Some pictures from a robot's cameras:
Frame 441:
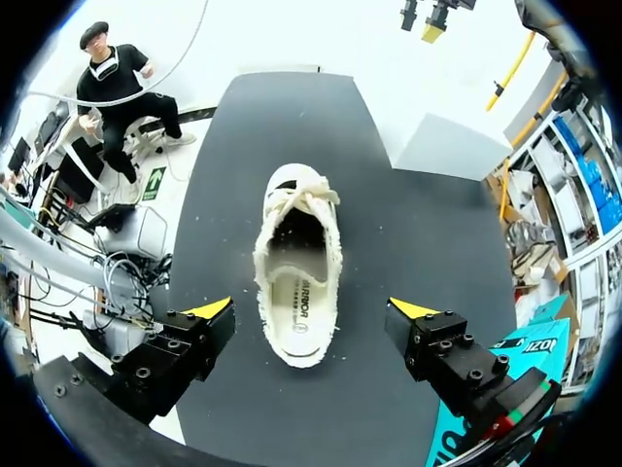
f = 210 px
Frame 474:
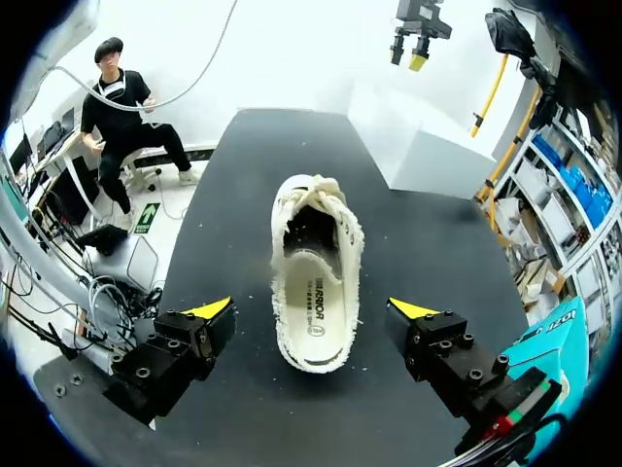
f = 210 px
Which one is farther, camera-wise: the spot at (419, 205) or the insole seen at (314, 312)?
the spot at (419, 205)
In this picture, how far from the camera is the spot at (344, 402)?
about 16.1 cm
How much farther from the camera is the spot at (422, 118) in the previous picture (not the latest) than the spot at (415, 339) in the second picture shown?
17.3 cm
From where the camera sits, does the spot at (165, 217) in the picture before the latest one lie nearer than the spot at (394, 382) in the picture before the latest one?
no
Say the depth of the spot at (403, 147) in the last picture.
about 33.6 cm
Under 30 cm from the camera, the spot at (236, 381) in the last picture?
yes
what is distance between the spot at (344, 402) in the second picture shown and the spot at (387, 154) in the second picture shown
about 43.6 cm
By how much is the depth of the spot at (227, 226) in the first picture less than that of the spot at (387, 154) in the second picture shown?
11.1 cm
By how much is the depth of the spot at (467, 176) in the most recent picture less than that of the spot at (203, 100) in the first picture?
89.9 cm
